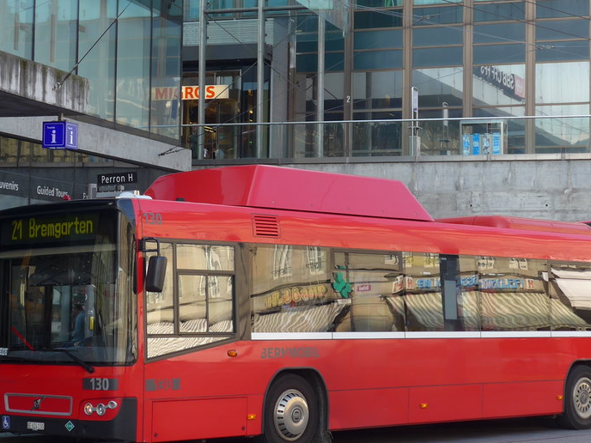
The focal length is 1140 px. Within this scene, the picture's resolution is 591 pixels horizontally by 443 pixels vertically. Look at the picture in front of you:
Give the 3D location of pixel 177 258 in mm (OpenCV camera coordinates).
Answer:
(-1215, 384, 11718)

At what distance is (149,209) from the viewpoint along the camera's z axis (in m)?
11.6

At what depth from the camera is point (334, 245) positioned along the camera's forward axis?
13344mm

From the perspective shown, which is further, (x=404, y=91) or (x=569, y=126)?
(x=404, y=91)

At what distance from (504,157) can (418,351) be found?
13.6 m

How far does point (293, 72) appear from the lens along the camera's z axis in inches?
1474

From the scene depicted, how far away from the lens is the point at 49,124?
1873 centimetres

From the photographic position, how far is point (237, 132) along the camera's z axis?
2852 centimetres

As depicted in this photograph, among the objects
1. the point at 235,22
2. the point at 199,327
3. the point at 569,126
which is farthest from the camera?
the point at 235,22

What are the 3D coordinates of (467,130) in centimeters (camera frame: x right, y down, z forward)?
(414, -218, 2744)

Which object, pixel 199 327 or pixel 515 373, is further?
pixel 515 373

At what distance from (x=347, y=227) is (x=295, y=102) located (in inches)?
963

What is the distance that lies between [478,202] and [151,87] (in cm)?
823

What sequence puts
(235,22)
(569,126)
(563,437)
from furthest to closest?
(235,22) → (569,126) → (563,437)

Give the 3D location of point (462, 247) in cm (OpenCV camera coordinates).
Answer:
(218, 34, 1494)

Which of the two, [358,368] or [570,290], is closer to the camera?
[358,368]

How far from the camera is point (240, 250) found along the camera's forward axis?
1237cm

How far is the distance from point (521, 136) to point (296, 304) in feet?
50.7

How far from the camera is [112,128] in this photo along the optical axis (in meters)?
22.8

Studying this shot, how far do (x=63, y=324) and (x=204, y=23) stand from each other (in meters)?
22.6

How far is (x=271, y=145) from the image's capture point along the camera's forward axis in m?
28.5

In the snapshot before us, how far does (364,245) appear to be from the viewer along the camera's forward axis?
13709 mm

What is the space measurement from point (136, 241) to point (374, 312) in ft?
11.5
